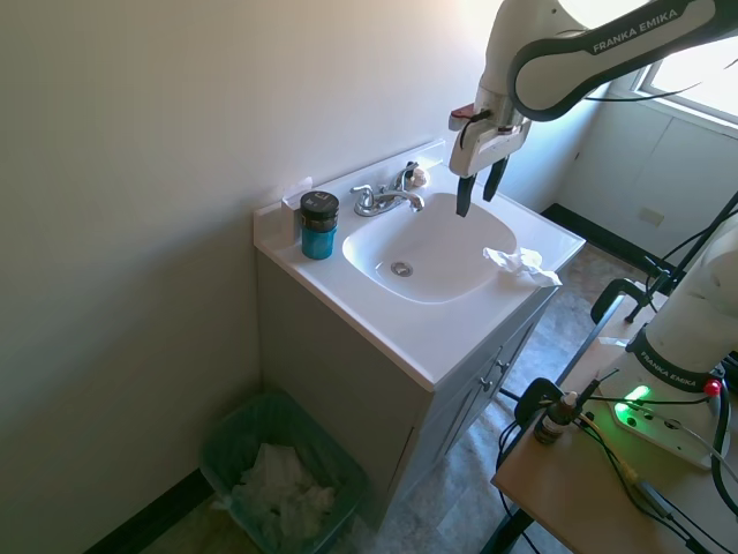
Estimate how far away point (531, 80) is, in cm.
57.6
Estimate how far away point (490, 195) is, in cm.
88.3
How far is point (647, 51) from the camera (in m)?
0.51
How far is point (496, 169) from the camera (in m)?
0.85
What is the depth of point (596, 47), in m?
0.53
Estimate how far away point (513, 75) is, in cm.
60.0
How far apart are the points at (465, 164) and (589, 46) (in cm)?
23.5
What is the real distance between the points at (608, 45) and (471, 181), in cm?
29.1
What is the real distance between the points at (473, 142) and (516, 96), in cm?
11.1
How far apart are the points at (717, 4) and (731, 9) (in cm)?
1.4
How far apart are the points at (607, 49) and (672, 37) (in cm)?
6.3
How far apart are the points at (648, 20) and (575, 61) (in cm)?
7.8
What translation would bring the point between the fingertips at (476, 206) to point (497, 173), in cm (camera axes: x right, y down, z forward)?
3.5, -5.8, -1.5
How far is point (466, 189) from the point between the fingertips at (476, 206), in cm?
8.0
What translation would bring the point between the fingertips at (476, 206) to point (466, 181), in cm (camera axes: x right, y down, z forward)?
-3.7, -2.9, -8.1
